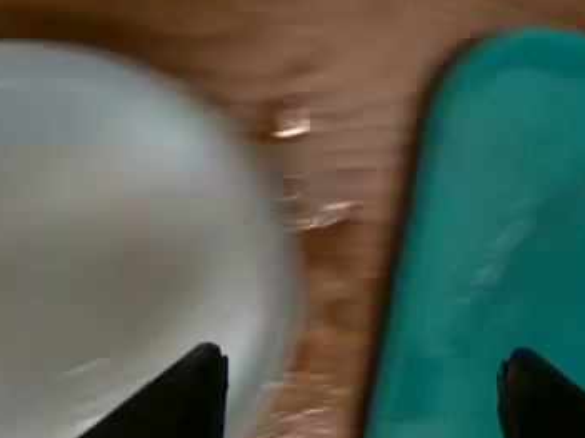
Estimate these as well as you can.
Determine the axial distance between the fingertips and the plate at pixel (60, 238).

4.2in

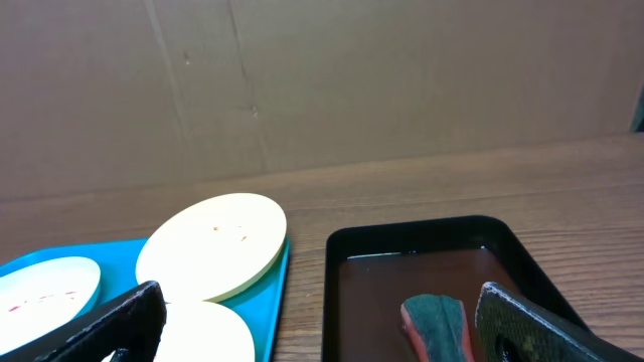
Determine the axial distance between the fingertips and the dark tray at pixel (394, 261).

8.7in

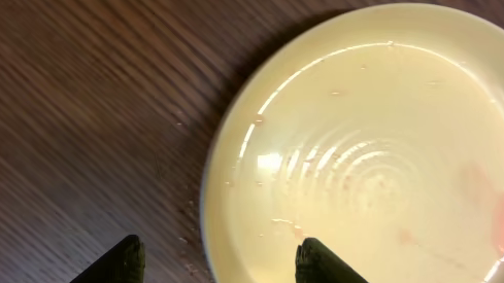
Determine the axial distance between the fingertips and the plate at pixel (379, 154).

3.5in

